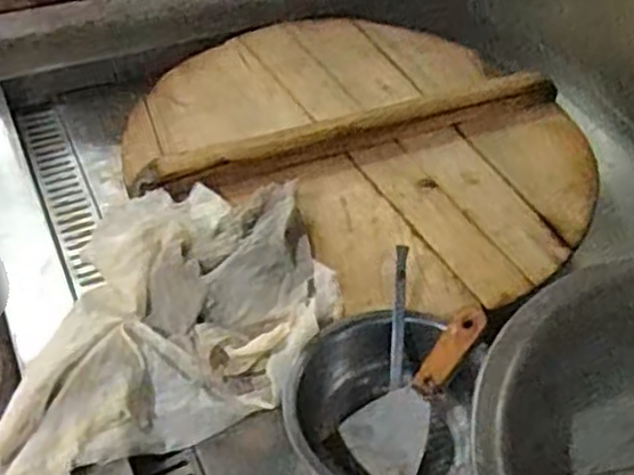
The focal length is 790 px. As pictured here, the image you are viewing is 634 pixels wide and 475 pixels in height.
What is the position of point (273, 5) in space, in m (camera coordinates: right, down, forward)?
(-0.072, -0.384, 1.310)

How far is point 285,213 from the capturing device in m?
0.85

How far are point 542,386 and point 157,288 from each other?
0.40 m

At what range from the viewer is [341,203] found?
0.91 meters

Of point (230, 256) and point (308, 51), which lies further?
point (308, 51)

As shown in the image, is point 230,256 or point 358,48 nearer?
point 230,256

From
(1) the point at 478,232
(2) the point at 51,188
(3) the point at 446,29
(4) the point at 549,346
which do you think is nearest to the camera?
(4) the point at 549,346

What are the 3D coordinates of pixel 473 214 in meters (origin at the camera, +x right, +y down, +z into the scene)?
(0.181, -0.026, 0.900)

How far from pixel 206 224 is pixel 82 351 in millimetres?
181

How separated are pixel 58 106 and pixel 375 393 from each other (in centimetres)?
70.4

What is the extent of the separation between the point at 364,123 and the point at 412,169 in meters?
0.09

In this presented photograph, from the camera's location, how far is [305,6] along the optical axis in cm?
132.8

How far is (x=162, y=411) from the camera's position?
29.34 inches

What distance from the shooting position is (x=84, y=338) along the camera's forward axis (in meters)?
0.77

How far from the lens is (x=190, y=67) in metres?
1.10

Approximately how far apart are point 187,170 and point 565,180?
443 mm

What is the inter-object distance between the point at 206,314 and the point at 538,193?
41.1cm

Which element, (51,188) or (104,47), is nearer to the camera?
(51,188)

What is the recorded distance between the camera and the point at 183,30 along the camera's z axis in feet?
4.22

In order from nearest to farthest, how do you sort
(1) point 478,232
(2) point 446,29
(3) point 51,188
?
1. (1) point 478,232
2. (3) point 51,188
3. (2) point 446,29

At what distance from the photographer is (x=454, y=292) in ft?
2.69

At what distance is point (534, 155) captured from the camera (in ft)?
3.17

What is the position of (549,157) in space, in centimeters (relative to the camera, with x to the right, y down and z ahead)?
(28.7, -9.9, 96.1)
